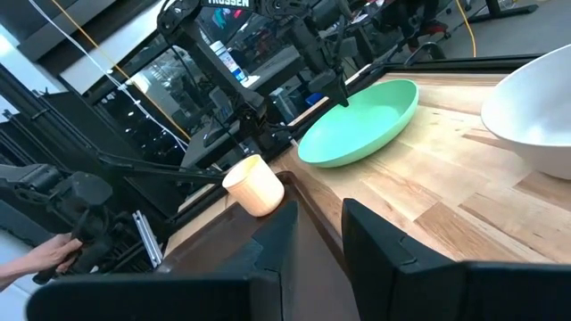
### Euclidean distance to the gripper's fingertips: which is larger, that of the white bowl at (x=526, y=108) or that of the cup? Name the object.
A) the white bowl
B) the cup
B)

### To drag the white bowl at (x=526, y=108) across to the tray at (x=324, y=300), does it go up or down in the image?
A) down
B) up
A)

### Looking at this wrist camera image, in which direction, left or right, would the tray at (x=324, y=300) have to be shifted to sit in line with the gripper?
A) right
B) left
B)

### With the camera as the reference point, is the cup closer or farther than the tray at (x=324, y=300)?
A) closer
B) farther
B)

